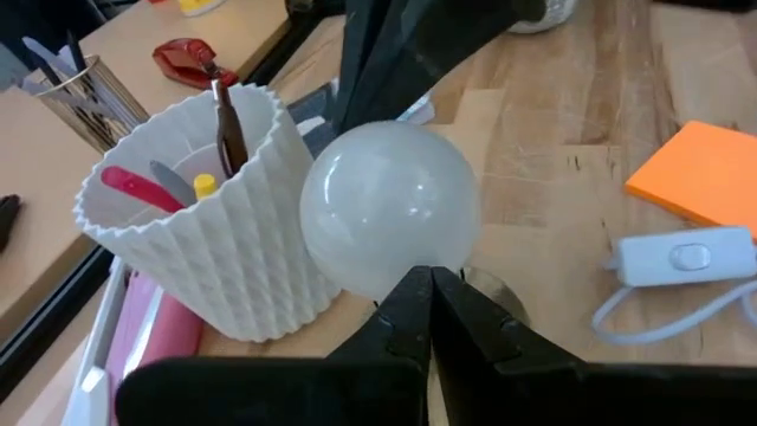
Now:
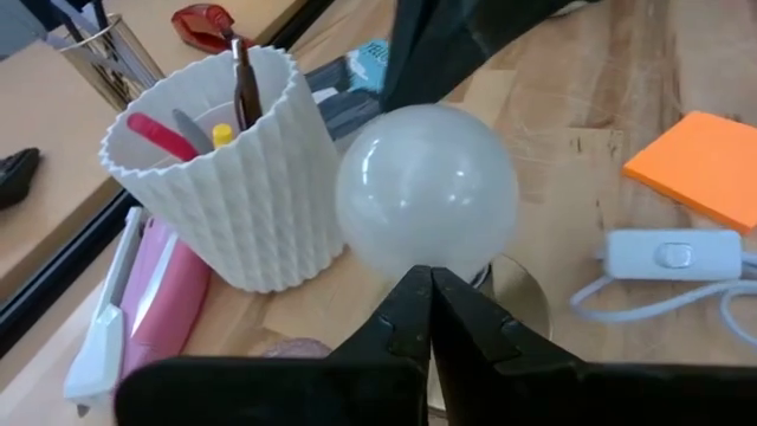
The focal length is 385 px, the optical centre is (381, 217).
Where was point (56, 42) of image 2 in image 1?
[31, 87]
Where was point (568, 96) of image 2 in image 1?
[560, 112]
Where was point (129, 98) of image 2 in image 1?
[111, 140]
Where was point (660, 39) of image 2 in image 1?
[646, 49]
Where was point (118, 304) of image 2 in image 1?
[103, 365]
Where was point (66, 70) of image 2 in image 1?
[47, 112]
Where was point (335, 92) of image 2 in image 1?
[322, 121]
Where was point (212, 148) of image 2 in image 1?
[194, 200]
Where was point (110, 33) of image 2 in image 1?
[88, 75]
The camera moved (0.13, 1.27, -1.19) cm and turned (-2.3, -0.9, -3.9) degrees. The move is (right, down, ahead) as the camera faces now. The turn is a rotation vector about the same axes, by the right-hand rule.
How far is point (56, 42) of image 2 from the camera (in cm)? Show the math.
Match in image 1: (31, 87)
Lens distortion: small
Corrected for the turn = (31, 87) rotated by (2.3, 0.9, 3.9) degrees = (47, 48)
Disparity in x = 47 − 56 = -9 px, too small to triangulate
Depth ≈ 41.0 cm
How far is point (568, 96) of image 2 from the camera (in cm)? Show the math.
Match in image 1: (560, 112)
Lens distortion: small
Corrected for the turn = (560, 112) rotated by (2.3, 0.9, 3.9) degrees = (577, 107)
Disparity in y = 107 − 96 = 11 px
Pixels from centre = 107 − 217 = -110 px
Depth = (focal length × move down − pixels from centre × move ahead) ÷ disparity = (385 × 1.27 − (-110) × (-1.19)) ÷ 11 = (488.95 − 130.9) ÷ 11 = 358.05 ÷ 11 = 32.6 cm
